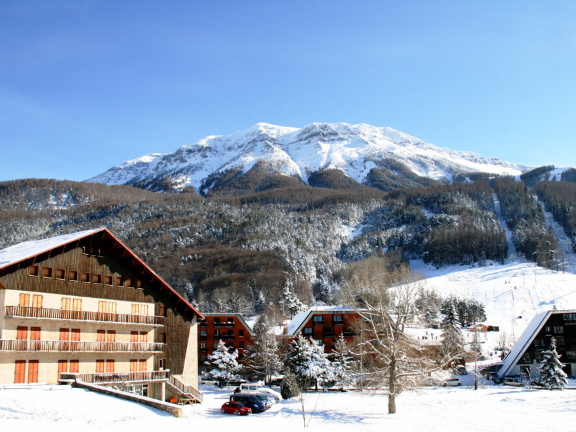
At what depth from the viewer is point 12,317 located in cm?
3711

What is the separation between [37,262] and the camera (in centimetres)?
3953

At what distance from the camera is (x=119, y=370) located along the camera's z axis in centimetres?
4368

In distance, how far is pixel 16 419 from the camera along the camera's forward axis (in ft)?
85.3

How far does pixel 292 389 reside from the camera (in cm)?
5094

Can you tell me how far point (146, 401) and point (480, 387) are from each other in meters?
49.6

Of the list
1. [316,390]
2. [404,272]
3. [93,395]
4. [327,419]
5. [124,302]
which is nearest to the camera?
[93,395]

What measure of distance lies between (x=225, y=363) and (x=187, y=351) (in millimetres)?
24783

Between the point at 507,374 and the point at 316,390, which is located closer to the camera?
the point at 316,390

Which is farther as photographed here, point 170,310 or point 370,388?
point 170,310

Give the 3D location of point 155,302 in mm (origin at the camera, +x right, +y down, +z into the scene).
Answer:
(-12397, 8179, 48984)

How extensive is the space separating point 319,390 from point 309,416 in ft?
67.2

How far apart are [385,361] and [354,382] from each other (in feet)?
69.6

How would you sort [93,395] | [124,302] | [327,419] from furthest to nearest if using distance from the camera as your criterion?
[124,302]
[327,419]
[93,395]

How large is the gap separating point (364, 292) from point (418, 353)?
19417mm

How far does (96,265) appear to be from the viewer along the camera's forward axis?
43.9 meters

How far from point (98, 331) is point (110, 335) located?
1275 mm

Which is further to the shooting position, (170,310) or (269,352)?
(269,352)

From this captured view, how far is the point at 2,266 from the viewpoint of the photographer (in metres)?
36.5

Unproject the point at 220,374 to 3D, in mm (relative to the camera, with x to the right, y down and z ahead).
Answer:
(-9404, 22260, 72723)

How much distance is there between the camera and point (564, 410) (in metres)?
42.1

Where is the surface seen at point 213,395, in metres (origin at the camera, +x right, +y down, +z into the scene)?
(-8.15, 19.71, 56.93)

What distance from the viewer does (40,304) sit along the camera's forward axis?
129ft
